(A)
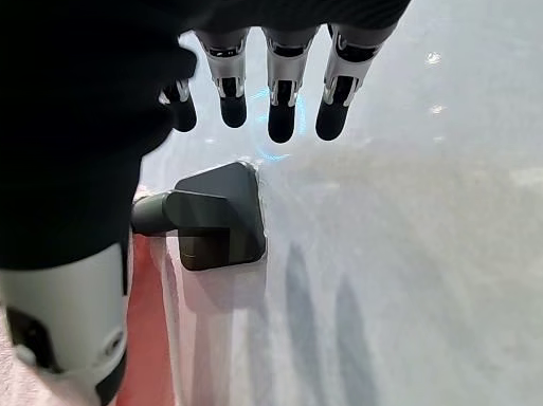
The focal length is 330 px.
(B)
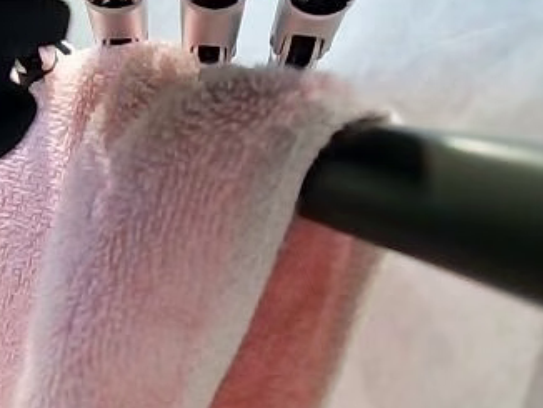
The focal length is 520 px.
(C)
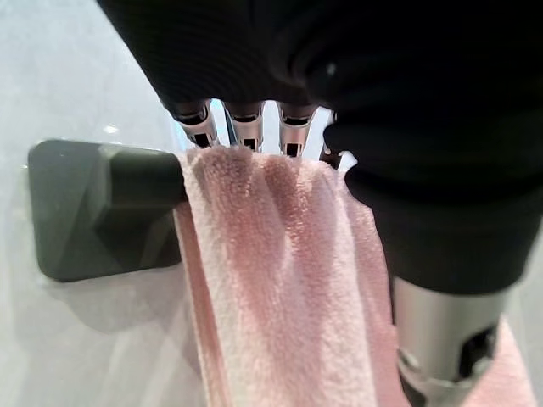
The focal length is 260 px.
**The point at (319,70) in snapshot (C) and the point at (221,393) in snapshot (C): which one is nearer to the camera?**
point at (319,70) in snapshot (C)

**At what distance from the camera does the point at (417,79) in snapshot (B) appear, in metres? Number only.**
0.246

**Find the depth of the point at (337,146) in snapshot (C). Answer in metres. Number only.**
0.067

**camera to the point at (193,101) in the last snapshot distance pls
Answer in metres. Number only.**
0.092

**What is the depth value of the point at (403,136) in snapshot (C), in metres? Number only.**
0.048

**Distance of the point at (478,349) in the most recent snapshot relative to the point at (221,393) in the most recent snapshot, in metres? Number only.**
0.093

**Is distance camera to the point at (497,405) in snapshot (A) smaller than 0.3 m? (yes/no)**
Yes.

